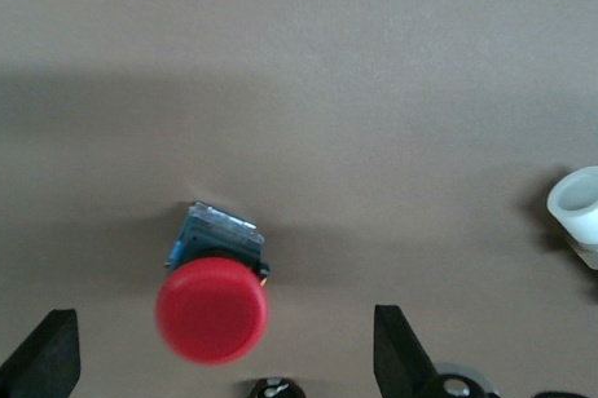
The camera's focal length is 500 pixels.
gap between jaw tips and the red button at (212, 309), in centimeters?
Answer: around 1.1 cm
